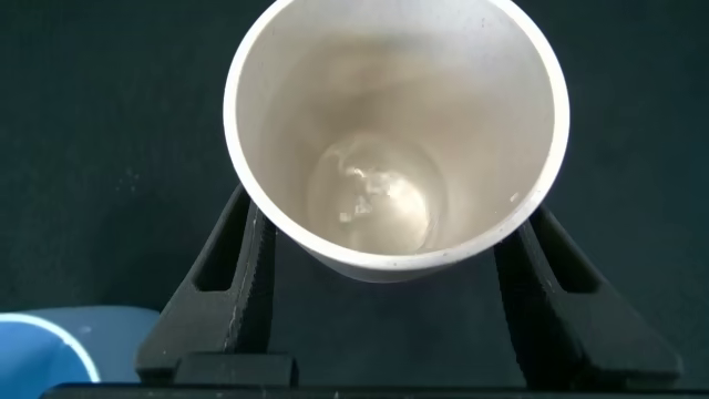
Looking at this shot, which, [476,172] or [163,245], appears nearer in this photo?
[476,172]

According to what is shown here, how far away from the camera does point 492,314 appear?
226 mm

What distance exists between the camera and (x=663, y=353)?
0.069 metres

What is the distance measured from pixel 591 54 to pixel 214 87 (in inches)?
10.89

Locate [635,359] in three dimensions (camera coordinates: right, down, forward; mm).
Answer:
(55, 31, 68)

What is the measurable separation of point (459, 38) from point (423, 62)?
0.053ft

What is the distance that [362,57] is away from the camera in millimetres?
122

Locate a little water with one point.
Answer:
[371, 200]

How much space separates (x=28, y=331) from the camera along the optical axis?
145 mm

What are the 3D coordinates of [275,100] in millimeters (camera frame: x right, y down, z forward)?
(-22, -30, 110)

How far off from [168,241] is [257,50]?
0.600ft

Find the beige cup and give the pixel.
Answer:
[396,132]

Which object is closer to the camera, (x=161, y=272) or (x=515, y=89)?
(x=515, y=89)

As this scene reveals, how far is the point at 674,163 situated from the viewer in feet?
0.802

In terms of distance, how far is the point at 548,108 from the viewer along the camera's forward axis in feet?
0.278

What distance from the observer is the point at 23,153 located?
0.249m

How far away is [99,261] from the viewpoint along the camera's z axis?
23.4cm

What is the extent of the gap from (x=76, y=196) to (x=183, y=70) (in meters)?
0.114
